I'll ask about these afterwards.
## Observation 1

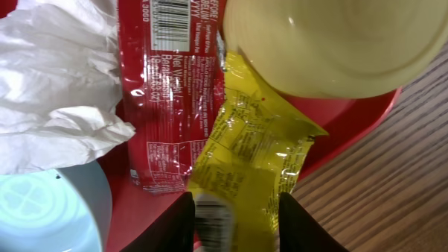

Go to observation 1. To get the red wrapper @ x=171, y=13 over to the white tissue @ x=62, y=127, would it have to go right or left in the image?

Left.

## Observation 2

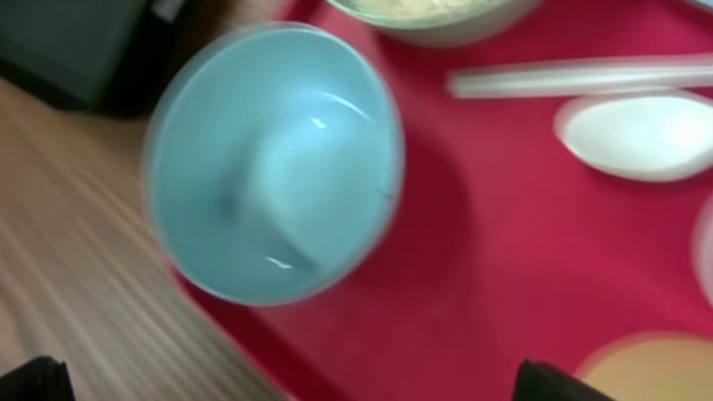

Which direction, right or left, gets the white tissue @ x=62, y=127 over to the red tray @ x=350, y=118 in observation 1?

Right.

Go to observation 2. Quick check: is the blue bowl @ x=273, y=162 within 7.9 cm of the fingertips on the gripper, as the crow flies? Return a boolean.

False

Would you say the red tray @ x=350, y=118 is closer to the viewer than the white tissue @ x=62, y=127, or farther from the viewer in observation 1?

Farther.

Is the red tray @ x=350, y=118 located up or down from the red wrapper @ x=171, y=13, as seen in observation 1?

Down.

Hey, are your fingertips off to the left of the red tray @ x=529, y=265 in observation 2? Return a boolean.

True

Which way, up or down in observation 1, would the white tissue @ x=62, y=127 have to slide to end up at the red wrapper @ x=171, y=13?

Up.

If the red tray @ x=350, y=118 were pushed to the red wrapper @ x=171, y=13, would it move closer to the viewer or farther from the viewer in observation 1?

Closer.

